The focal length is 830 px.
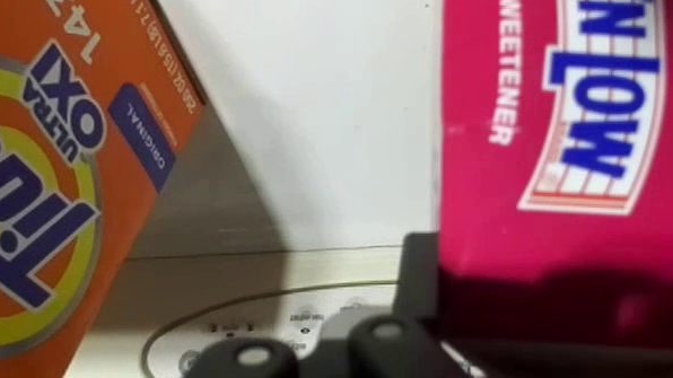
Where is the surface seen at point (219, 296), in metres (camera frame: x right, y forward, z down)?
(-0.083, 0.626, 0.079)

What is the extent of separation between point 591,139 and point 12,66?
0.299 meters

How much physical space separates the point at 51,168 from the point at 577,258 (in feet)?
0.995

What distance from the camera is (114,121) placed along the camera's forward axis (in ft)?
1.437

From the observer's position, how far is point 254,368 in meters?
0.115

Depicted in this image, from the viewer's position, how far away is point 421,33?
0.454 metres

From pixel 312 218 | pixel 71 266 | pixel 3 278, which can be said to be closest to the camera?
pixel 3 278

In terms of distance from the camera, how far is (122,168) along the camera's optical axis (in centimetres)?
44.2

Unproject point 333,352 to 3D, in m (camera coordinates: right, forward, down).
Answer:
(0.000, 0.128, 0.025)

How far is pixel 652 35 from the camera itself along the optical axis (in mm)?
140

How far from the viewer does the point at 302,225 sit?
1.951ft

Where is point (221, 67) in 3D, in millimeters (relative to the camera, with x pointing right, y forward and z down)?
(-67, 506, -73)

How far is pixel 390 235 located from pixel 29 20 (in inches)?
11.08

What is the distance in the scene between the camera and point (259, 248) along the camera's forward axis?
0.624m

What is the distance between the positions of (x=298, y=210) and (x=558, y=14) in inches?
17.61

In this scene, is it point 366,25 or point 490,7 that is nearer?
point 490,7

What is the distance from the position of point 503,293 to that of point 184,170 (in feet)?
1.506

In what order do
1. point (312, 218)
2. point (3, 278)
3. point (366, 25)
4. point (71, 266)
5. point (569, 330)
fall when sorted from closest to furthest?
point (569, 330) → point (3, 278) → point (71, 266) → point (366, 25) → point (312, 218)

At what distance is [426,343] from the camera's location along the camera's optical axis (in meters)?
0.119

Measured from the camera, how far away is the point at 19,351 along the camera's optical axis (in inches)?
14.44

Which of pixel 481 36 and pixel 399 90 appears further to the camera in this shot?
pixel 399 90

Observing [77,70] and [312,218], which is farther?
[312,218]

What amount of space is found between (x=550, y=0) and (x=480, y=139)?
2.8 centimetres
